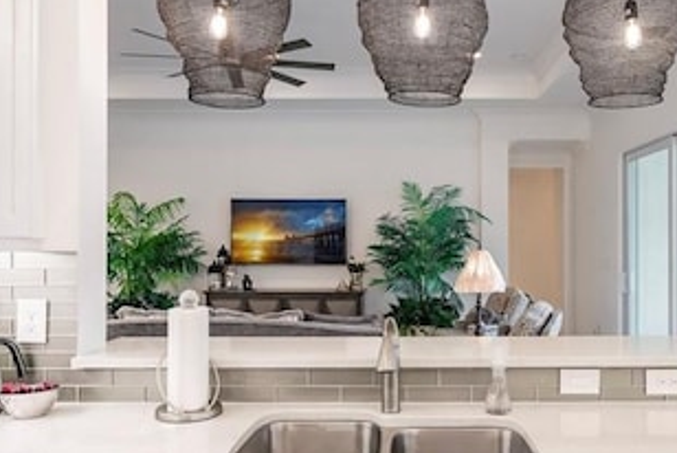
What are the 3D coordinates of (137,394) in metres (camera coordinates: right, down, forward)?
(-0.57, 0.49, 2.08)

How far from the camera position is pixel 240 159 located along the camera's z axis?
750 centimetres

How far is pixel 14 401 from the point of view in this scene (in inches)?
75.6

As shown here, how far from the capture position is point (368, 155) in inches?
291

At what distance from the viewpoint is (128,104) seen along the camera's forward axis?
7.29m

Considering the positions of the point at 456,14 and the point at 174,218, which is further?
the point at 174,218

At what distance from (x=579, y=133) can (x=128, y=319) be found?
205 inches

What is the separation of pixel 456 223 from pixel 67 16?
5241 mm

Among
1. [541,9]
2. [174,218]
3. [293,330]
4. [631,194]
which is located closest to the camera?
[293,330]

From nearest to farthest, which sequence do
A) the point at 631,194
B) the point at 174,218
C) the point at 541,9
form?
the point at 541,9 → the point at 631,194 → the point at 174,218

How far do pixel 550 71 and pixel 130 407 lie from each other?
4991mm

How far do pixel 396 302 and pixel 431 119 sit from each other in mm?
1946

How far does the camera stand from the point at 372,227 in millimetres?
7346

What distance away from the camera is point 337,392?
6.64ft

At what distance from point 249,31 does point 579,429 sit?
1.37 metres

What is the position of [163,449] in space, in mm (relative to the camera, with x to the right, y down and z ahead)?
(-392, 512, 1644)

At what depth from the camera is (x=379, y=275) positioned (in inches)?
285

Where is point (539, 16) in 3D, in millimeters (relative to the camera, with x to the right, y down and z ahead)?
(1494, -1545, 5081)

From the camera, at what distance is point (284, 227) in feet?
24.0

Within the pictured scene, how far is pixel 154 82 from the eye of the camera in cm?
690

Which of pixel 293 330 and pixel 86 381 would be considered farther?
pixel 293 330

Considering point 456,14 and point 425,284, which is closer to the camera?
point 456,14

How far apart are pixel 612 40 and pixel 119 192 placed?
6.32 meters
